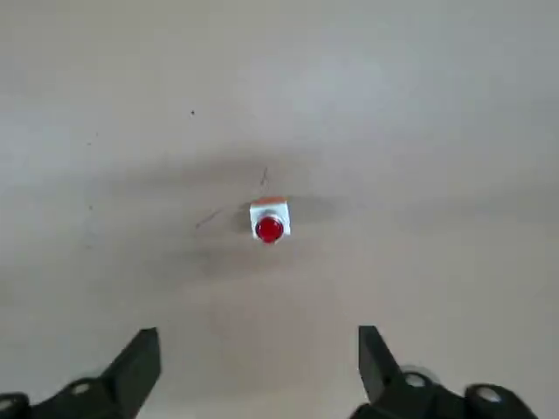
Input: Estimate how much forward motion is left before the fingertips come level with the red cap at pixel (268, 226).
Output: Still 149 millimeters.
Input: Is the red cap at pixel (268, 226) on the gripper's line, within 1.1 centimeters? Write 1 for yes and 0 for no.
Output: 0
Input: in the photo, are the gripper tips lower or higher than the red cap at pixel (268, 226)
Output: In the photo, the gripper tips appear lower than the red cap at pixel (268, 226).
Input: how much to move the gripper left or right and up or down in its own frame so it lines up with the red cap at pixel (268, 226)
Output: Move 3 millimeters left and 24 millimeters up.
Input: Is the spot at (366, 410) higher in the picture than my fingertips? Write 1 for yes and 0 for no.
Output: 0.
